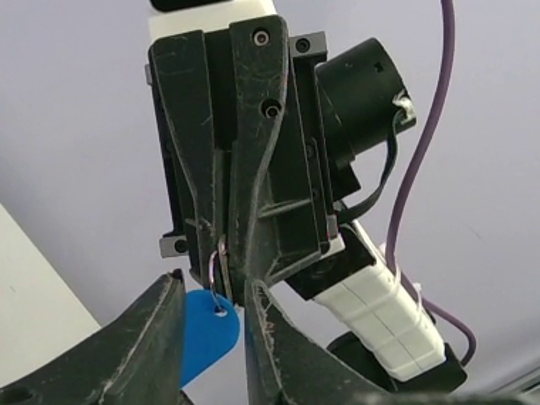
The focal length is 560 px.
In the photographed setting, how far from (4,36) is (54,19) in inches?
3.58

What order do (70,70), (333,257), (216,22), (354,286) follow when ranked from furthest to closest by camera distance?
(70,70) → (354,286) → (333,257) → (216,22)

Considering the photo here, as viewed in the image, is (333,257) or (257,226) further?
(333,257)

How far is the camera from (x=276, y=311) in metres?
0.113

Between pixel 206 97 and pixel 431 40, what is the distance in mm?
650

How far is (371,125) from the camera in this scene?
315mm

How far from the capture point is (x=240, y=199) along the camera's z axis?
0.187 meters

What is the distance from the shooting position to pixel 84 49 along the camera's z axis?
0.853m

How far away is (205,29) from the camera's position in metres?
0.246

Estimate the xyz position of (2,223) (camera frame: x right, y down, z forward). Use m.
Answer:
(-0.416, 0.033, 0.837)

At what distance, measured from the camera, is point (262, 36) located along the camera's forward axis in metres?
0.227

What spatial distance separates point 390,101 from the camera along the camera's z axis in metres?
0.309

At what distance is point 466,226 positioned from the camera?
832 mm

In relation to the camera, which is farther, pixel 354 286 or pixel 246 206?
pixel 354 286

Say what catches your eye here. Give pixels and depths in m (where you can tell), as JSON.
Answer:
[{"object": "fine keyring", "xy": [215, 267]}, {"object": "blue oblong tag", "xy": [206, 334], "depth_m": 0.161}]

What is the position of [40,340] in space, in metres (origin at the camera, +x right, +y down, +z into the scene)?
(-0.320, 0.192, 0.751)

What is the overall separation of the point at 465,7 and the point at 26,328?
74.4 centimetres

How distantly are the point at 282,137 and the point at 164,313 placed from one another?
0.136 m
